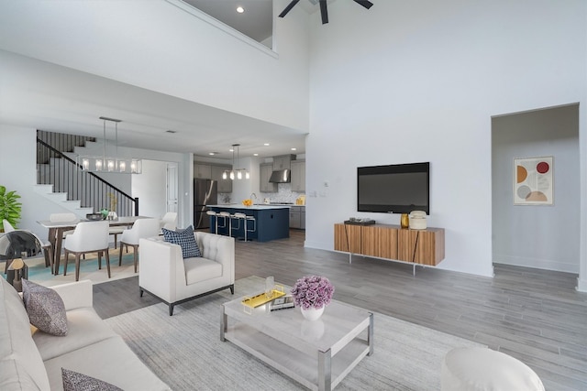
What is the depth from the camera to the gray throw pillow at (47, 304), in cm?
160.8
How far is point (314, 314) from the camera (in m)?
2.055
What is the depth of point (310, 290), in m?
2.023
